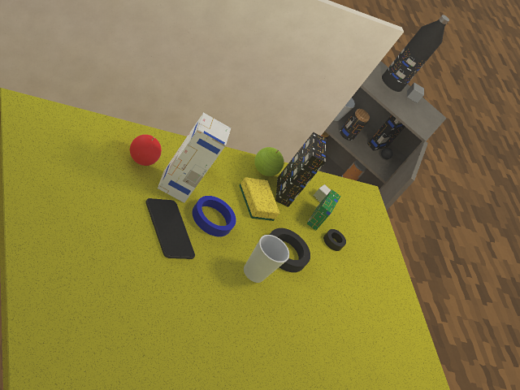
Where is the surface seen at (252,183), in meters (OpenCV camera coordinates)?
(-0.019, -0.028, 2.359)

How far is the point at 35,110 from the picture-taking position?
7.156ft

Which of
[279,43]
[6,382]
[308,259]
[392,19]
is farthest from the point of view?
[392,19]

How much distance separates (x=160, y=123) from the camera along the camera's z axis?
9.330 ft

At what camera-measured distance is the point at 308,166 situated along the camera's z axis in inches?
91.79

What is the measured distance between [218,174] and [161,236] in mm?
313

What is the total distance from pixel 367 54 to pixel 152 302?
1145mm

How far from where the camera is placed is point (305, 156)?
2.35 m

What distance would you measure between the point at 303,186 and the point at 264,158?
12.4 centimetres

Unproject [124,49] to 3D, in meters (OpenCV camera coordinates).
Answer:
(-0.360, -0.389, 2.610)

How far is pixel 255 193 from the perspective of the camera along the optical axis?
2.34 meters

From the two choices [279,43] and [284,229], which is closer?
[284,229]

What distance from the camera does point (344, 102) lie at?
292.5 centimetres

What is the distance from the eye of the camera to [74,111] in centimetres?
224.5

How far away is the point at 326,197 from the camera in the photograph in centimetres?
243.4

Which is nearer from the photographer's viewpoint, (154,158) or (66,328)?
(66,328)

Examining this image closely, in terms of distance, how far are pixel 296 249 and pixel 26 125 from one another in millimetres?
685
